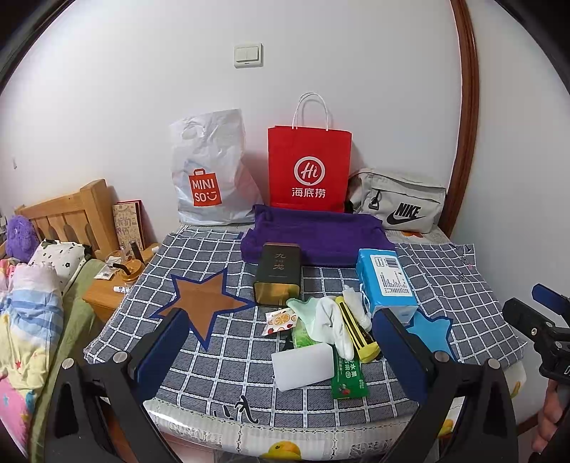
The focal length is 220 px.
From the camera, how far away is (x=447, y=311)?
1.148 ft

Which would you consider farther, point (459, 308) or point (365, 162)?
point (365, 162)

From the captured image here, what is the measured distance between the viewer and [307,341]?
0.983 feet

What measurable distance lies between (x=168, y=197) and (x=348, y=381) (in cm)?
82.5

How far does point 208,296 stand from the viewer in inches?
15.82

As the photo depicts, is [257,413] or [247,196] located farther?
[247,196]

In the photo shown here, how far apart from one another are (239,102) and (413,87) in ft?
1.941

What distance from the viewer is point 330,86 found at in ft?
1.735

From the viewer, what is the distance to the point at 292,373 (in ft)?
0.824

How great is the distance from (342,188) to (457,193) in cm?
52.7

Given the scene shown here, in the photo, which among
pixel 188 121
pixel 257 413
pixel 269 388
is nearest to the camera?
pixel 257 413

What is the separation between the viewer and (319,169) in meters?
0.571

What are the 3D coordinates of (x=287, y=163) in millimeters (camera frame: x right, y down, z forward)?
(16, -230, 569)

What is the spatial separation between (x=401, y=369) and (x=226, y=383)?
0.885ft

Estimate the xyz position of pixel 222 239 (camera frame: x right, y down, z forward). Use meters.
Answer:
(-0.156, -0.021, 0.560)

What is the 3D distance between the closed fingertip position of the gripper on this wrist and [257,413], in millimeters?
208

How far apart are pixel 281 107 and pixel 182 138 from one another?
12.43 inches

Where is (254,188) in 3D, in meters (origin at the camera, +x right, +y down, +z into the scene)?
(-0.077, -0.170, 0.610)

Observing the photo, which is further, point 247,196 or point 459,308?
point 247,196

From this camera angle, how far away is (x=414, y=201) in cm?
58.1

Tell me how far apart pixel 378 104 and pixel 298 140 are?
0.324 m

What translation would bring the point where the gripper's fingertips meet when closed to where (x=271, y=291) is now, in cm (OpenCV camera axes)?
(-1.6, 3.9, 23.9)

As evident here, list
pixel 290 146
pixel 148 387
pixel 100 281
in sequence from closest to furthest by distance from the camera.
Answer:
pixel 148 387 < pixel 290 146 < pixel 100 281

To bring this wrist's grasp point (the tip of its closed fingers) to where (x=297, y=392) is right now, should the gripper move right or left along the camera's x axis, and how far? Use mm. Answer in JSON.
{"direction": "right", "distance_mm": 22}

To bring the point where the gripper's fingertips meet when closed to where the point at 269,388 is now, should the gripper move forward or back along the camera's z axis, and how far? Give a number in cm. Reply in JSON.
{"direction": "forward", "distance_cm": 13.0}

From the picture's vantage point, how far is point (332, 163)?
21.97 inches

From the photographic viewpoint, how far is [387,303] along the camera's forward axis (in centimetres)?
32.4
